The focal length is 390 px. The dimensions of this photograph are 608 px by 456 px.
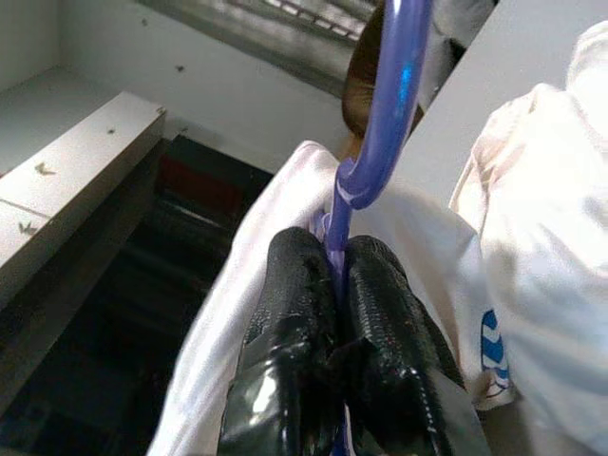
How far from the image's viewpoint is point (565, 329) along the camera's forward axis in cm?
18.1

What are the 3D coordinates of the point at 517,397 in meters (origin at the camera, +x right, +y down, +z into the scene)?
(0.121, 0.099, 0.212)

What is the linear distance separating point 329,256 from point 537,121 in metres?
0.279

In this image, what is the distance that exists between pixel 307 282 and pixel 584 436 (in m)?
0.179

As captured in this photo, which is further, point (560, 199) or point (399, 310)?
point (560, 199)

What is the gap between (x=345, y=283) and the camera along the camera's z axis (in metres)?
0.077

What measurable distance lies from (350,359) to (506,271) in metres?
0.197

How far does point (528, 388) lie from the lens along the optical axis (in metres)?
0.190

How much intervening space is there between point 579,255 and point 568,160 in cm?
7.4

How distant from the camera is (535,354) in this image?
187mm

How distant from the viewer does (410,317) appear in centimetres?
6.4

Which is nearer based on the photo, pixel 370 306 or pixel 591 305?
pixel 370 306

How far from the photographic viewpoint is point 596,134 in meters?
0.231

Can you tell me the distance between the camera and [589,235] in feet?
0.660

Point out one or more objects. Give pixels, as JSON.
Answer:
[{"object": "purple hanger", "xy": [379, 113]}]

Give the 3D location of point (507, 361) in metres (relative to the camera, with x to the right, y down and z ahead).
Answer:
(0.111, 0.075, 0.203)

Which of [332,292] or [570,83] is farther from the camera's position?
[570,83]

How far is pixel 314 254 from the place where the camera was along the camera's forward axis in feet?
0.260
